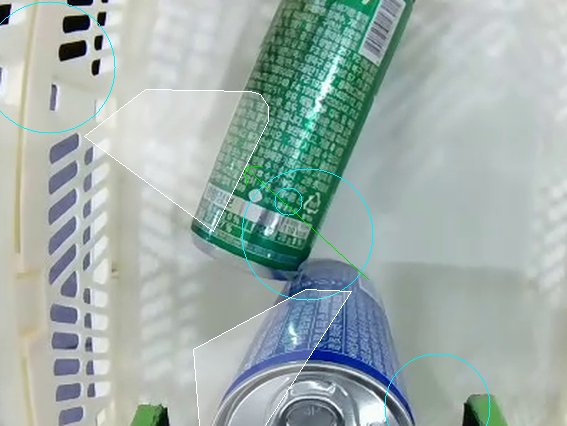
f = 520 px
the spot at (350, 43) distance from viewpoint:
189mm.
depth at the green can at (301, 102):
192mm.
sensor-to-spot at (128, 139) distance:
246mm.
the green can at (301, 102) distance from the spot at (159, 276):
114mm.
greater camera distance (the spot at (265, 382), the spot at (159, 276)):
The spot at (159, 276).
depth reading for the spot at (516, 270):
234mm.
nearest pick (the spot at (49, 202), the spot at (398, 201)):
The spot at (49, 202).
